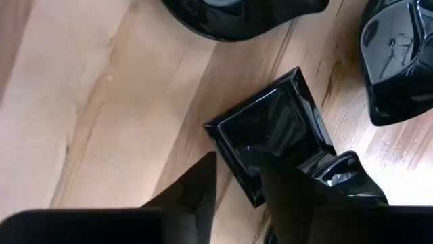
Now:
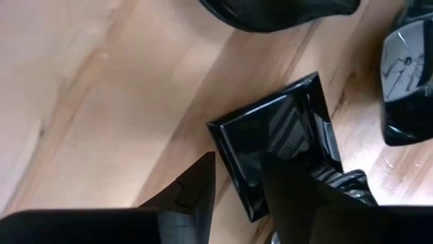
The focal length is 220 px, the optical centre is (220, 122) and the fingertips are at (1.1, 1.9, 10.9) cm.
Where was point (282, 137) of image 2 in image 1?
[276, 129]
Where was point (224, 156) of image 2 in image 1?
[224, 153]
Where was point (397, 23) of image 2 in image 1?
[374, 9]
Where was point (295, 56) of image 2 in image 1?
[279, 53]
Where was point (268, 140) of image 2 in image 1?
[265, 133]
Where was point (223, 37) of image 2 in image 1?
[210, 46]
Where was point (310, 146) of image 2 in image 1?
[304, 134]
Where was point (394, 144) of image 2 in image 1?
[382, 123]
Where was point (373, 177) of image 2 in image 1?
[371, 156]
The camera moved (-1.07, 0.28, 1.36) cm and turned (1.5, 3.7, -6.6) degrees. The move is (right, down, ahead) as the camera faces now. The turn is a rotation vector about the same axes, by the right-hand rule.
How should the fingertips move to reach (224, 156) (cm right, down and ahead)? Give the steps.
Same point in image 1: (224, 153)
Lens distortion: small
Without the rotation = (224, 153) rotated by (-1.5, -3.7, 6.6) degrees = (206, 158)
Shift in x = 206 − 224 = -18 px
Pixels from centre = 206 − 220 = -14 px
Depth = (focal length × move right − pixels from centre × move ahead) ÷ shift = (220 × (-1.07) − (-14) × 1.36) ÷ (-18) = (-235.4 − (-19.04)) ÷ (-18) = -216.36 ÷ (-18) = 12.0 cm
Right of the camera = (x − centre x) × depth ÷ focal length = (224 − 220) × 12.0 ÷ 220 = 0.2 cm
Down from the camera = (y − centre y) × depth ÷ focal length = (156 − 122) × 12.0 ÷ 220 = 1.9 cm
From the fingertips = (right, down, depth) − fingertips = (0.2, 1.9, 12.0) − (1.1, 1.9, 10.9) = (-0.9, 0.0, 1.1) cm
If I closed now, would that point be between the fingertips? maybe
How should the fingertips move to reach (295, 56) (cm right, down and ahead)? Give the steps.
Same point in image 1: (279, 53)
Lens distortion: small
Without the rotation = (279, 53) rotated by (-1.5, -3.7, 6.6) degrees = (271, 67)
Shift in x = 271 − 295 = -24 px
Pixels from centre = 271 − 220 = 51 px
Depth = (focal length × move right − pixels from centre × move ahead) ÷ shift = (220 × (-1.07) − 51 × 1.36) ÷ (-24) = (-235.4 − 69.36) ÷ (-24) = -304.76 ÷ (-24) = 12.7 cm
Right of the camera = (x − centre x) × depth ÷ focal length = (295 − 220) × 12.7 ÷ 220 = 4.3 cm
Down from the camera = (y − centre y) × depth ÷ focal length = (56 − 122) × 12.7 ÷ 220 = -3.8 cm
From the fingertips = (right, down, depth) − fingertips = (4.3, -3.8, 12.7) − (1.1, 1.9, 10.9) = (3.2, -5.7, 1.8) cm
If I closed now, would that point be between the fingertips? no
